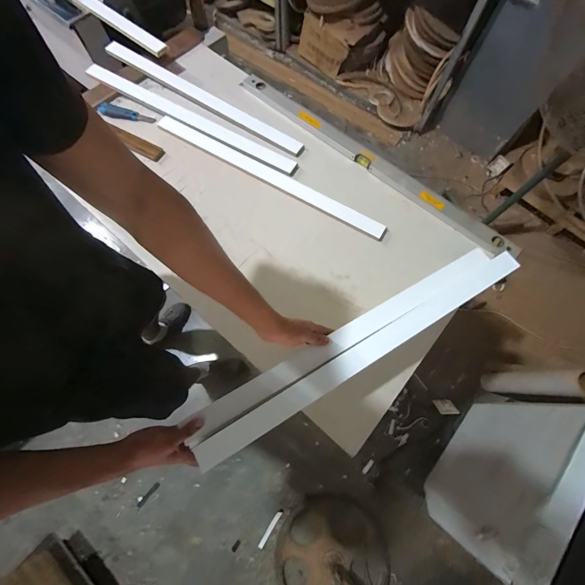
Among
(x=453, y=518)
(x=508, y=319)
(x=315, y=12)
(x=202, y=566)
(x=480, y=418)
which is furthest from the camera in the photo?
(x=315, y=12)

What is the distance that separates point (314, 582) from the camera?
44.21 inches

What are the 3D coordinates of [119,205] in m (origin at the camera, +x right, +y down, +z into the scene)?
(-0.230, -0.116, 0.379)

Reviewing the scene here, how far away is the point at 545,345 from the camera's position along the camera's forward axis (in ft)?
4.943

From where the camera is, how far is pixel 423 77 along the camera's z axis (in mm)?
1864

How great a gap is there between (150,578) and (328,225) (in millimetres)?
1543

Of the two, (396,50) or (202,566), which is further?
(396,50)

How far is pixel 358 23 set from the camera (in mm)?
1797

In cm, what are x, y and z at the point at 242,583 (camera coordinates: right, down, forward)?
(-21.0, 122.0, 119.1)

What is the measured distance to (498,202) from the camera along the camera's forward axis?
172.4 centimetres

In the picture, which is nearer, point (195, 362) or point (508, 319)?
point (195, 362)

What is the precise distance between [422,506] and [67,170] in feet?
5.231

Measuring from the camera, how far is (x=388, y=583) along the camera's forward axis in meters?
1.136

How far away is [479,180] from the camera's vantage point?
5.922 ft

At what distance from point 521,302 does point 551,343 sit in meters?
0.248

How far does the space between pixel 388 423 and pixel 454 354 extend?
0.511 meters

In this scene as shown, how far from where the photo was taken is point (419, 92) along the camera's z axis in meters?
1.934

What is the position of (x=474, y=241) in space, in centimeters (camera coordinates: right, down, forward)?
(48.8, -13.7, 76.3)

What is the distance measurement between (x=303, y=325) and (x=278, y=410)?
0.167 m

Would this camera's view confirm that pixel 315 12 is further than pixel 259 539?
Yes

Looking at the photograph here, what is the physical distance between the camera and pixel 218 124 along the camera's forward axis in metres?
0.880

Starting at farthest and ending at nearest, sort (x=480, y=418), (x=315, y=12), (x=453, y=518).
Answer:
(x=315, y=12)
(x=480, y=418)
(x=453, y=518)

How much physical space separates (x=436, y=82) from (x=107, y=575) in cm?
295.3
